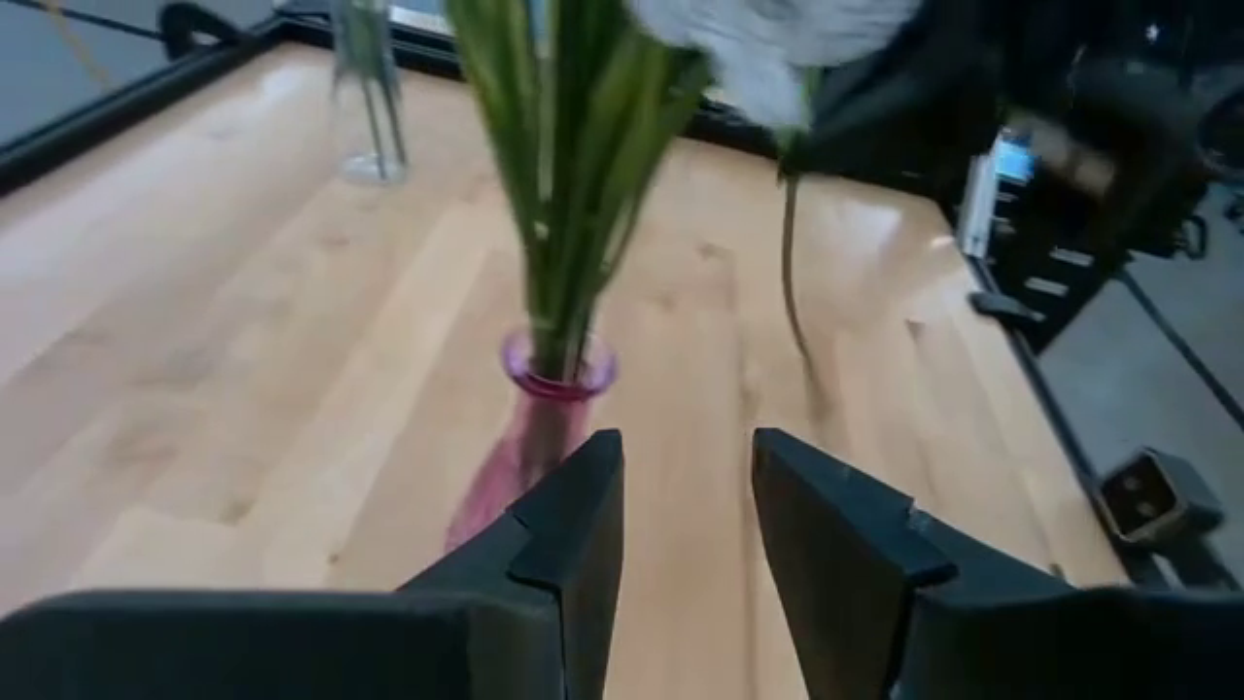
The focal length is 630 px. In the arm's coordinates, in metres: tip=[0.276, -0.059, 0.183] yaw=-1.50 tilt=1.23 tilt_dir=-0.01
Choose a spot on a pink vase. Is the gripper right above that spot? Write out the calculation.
Pink vase: at (547, 428)
Where the gripper would land: below the image
Gap right in the image: about -0.020 m
Gap up in the image: about 0.075 m
Image right, in the arm's axes = (cos(yaw), sin(yaw)) = (cos(-1.50), sin(-1.50)) = (0.071, -0.997)
Image up, in the arm's axes = (-sin(yaw), cos(yaw)) = (0.997, 0.071)
Move = gap right * image right + gap up * image up = -0.020 * (0.071, -0.997) + 0.075 * (0.997, 0.071) = (0.073, 0.025) m
New position = tip + move = (0.276, -0.059) + (0.073, 0.025) = (0.349, -0.034) m
Length of the move = sqrt(0.073^2 + 0.025^2) = 0.077 m
Lined up (within 0.02 m)? 0.077 >= 0.02, so no
